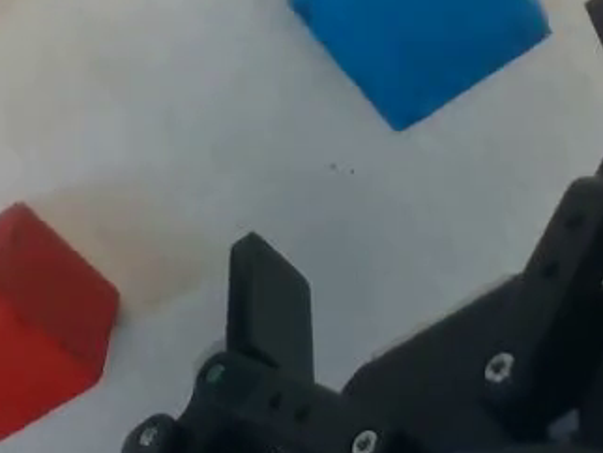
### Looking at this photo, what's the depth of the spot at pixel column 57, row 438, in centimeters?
45.3 cm

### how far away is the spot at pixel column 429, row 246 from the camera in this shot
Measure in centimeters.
39.7 cm

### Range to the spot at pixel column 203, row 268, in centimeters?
40.2 cm

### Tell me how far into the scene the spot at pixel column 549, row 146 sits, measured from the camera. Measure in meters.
0.373 m

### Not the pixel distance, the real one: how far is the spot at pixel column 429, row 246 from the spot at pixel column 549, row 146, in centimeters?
5.4 cm

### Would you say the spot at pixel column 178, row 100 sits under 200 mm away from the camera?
no

